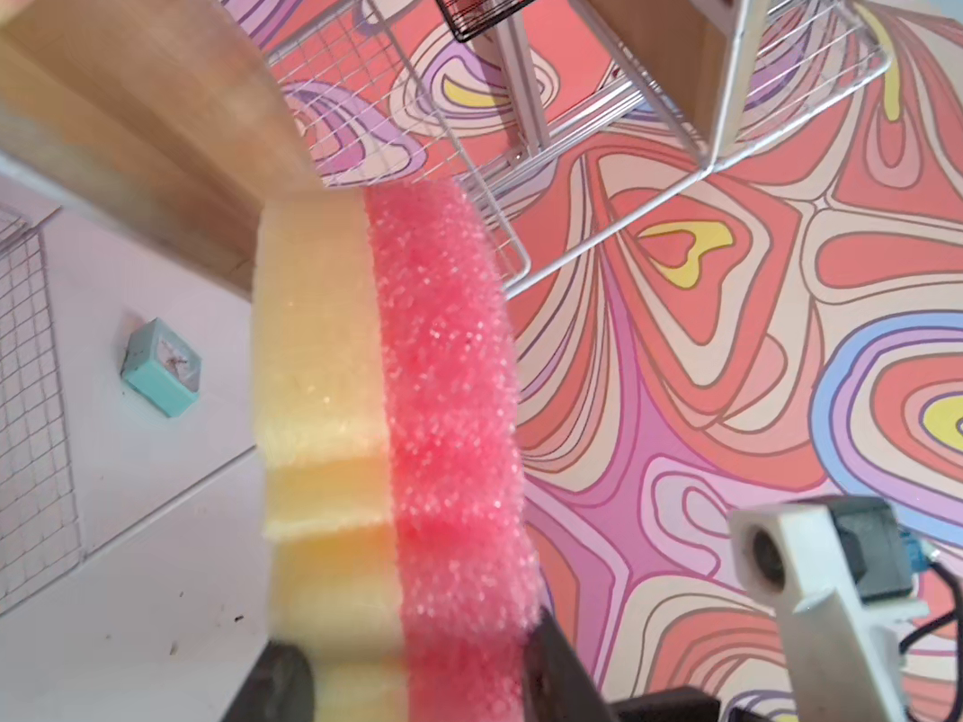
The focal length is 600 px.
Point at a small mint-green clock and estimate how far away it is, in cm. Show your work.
Location: (160, 367)
Endpoints: (129, 338), (196, 397)
Size in pixels = sqrt((196 - 129)^2 + (397 - 338)^2) = 89 px
True size: about 7.4 cm
Depth = focal length * true size / size in pixels = 600 * 7.4 / 89 = 49.9 cm
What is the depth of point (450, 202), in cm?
9.9
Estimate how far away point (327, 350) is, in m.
0.083
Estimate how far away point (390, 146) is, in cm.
75.6
